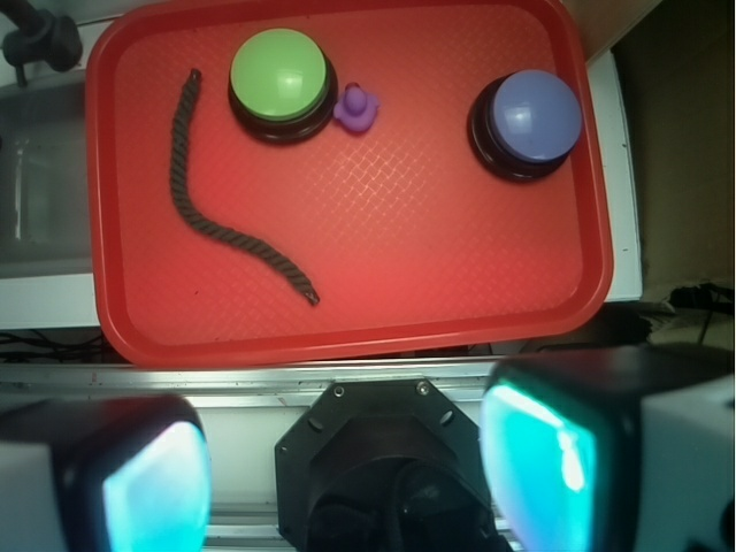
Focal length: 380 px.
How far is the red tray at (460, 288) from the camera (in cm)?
30.4
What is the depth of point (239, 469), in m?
0.29
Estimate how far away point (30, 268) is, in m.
0.30
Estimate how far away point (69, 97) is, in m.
0.30
